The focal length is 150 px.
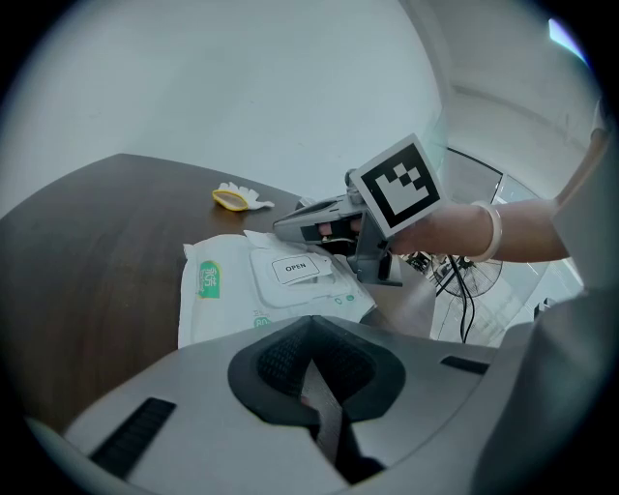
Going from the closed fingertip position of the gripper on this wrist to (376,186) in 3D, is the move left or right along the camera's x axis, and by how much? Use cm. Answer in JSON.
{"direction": "right", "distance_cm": 5.1}

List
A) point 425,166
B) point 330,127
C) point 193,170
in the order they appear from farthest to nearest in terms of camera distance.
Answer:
point 330,127 > point 193,170 > point 425,166

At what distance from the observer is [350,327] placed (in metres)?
0.09

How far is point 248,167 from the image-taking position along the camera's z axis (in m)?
0.60

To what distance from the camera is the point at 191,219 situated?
0.19 meters

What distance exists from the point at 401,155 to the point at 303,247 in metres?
0.15

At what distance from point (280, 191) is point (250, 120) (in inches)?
13.69

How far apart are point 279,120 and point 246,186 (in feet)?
1.21

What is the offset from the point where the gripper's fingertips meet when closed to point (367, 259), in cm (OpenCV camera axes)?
(5.7, -3.9, 5.5)

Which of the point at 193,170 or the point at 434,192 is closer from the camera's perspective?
the point at 434,192

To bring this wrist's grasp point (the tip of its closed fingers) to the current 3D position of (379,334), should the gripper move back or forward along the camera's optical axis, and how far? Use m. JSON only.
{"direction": "back", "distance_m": 0.039}

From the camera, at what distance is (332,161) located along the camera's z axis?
32.83 inches

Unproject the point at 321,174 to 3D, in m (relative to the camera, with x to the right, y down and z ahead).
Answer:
(0.065, -0.448, 0.847)

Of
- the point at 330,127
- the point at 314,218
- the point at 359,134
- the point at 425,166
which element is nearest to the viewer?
the point at 425,166

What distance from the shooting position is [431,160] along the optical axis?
1.56m

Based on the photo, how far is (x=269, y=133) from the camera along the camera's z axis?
1.821 ft

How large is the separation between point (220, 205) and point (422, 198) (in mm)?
338

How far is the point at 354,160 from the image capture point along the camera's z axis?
0.92m

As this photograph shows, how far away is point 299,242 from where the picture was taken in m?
0.19

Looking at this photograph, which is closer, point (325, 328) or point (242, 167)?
point (325, 328)

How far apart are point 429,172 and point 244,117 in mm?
705

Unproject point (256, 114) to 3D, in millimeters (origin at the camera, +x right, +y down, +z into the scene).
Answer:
(-231, -564, 474)

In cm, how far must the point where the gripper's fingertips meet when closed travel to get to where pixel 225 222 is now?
22.0

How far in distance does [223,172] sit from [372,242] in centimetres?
67.5

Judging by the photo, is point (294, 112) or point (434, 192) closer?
point (434, 192)

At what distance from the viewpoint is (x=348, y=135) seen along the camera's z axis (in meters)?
0.77

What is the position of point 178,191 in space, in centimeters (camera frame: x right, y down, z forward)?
(-28.2, -11.7, 23.7)
